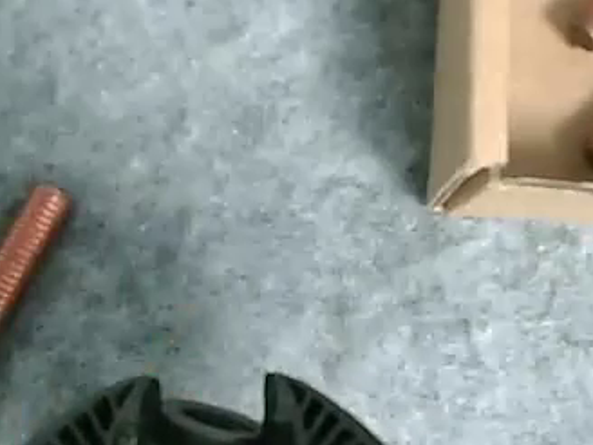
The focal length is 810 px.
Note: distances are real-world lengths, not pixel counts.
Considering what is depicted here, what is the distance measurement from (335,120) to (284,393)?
63mm

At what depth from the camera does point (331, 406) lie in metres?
0.114

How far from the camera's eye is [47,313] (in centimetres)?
15.6

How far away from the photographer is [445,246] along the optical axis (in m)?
0.160

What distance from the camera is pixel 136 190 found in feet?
0.526

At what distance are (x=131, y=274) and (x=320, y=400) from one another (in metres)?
0.057

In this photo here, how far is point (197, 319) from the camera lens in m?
0.156

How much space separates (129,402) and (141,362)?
44mm

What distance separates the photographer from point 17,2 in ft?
0.545

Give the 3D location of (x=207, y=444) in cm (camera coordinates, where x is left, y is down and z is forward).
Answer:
(1.3, 3.1, 11.3)

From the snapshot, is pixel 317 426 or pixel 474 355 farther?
pixel 474 355

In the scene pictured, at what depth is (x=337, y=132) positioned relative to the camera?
16.3 cm

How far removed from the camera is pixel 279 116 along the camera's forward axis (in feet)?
0.535

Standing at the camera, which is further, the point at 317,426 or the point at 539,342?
the point at 539,342

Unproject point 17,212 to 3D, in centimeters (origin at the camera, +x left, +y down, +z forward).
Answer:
(5.6, -0.2, 16.0)

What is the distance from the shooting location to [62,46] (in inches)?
6.49

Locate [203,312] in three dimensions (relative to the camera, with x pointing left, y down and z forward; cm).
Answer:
(1.8, 1.7, 15.7)

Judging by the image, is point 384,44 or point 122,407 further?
point 384,44

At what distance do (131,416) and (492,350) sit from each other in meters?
0.076

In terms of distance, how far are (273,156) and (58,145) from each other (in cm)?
4.3

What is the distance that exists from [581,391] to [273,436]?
0.070 metres
